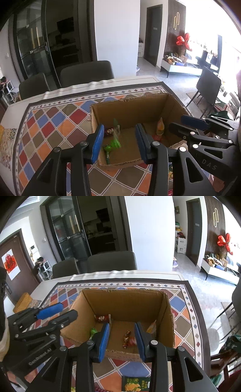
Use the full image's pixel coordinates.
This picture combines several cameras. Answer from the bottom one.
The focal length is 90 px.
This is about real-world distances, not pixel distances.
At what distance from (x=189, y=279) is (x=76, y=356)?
210.4 centimetres

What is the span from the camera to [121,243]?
127.3cm

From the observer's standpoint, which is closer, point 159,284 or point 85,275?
point 159,284

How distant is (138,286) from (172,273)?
252mm

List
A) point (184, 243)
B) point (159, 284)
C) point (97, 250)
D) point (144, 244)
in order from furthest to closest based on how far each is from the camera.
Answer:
point (97, 250), point (184, 243), point (144, 244), point (159, 284)

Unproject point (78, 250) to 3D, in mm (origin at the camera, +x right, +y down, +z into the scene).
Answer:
(-789, -898, 1394)

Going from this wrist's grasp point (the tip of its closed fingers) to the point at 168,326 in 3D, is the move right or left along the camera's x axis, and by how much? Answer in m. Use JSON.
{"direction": "right", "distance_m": 0.092}

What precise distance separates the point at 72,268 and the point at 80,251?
35.92 inches

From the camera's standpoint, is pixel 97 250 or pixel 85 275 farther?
pixel 97 250

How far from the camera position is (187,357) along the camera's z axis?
0.052m

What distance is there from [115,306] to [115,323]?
8.3cm

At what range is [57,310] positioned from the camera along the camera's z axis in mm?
143

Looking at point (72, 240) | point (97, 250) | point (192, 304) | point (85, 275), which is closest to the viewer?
point (192, 304)

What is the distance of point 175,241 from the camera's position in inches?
98.05

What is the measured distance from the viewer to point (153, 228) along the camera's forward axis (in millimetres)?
853

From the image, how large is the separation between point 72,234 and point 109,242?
1855 millimetres

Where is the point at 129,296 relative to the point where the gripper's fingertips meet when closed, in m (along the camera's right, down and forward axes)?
(0.019, -0.045, 0.102)

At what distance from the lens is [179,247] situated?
94.16 inches

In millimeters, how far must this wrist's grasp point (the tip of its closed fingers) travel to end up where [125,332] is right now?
182

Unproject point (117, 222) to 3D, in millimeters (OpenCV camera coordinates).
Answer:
(-65, -1127, 1009)

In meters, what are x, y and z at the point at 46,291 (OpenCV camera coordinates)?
(-0.669, -0.077, 0.619)

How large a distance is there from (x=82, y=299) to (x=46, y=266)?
2.112 meters

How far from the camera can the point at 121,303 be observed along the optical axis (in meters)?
0.257

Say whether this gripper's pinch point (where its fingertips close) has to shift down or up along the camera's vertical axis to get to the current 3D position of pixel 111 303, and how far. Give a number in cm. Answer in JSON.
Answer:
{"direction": "up", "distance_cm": 2.6}

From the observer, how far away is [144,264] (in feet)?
4.176

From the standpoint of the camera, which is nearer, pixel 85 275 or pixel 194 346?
pixel 194 346

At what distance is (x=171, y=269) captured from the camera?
1.232 m
